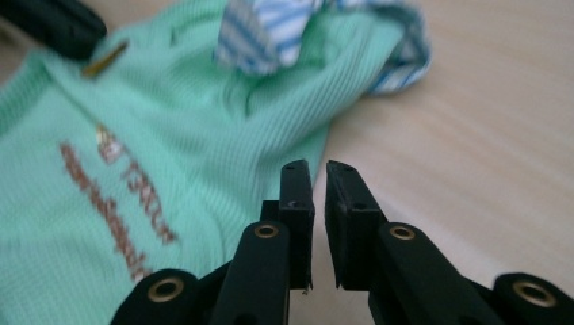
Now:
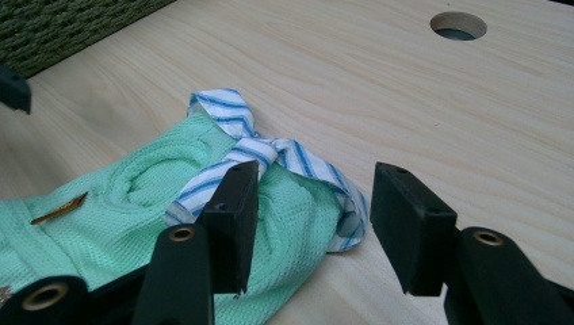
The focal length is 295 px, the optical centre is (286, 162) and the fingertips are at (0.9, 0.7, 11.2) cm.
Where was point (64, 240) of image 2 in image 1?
[113, 85]
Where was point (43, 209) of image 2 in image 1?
[88, 60]
